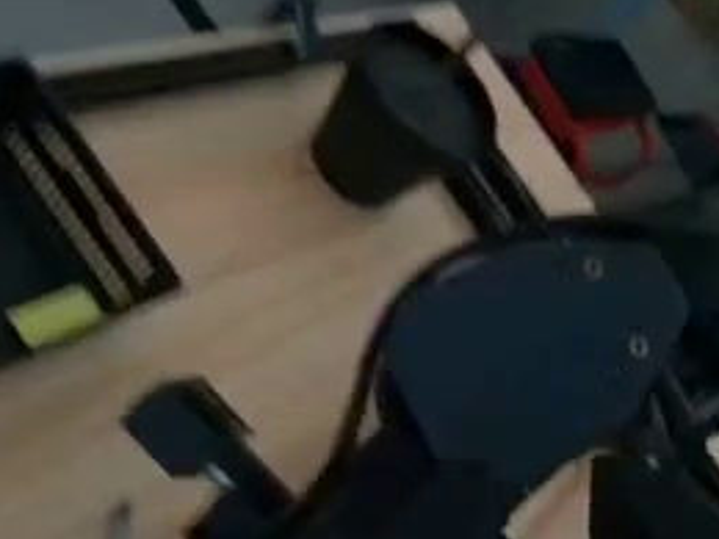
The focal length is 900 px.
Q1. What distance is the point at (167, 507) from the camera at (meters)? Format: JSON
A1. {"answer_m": 0.478}

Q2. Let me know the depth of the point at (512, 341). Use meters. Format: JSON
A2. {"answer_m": 0.228}

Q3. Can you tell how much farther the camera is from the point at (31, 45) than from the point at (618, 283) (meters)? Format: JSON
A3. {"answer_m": 1.444}

